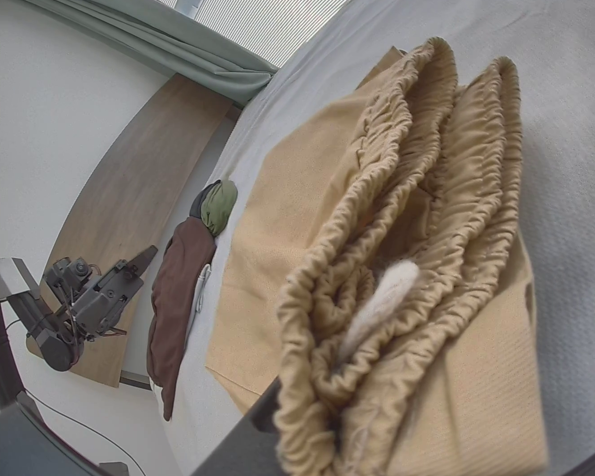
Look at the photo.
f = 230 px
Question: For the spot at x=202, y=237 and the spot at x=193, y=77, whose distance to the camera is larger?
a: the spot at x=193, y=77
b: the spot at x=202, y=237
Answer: a

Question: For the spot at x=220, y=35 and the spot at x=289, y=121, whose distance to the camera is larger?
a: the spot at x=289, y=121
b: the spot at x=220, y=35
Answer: b

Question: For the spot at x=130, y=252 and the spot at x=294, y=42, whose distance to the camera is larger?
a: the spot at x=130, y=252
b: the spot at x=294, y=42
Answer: b

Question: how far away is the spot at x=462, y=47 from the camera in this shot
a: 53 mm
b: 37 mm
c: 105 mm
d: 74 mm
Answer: c

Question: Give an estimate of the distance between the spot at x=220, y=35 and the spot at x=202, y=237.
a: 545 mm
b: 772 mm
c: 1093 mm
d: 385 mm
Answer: c

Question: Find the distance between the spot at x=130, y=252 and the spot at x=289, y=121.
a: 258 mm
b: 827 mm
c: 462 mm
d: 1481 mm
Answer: b

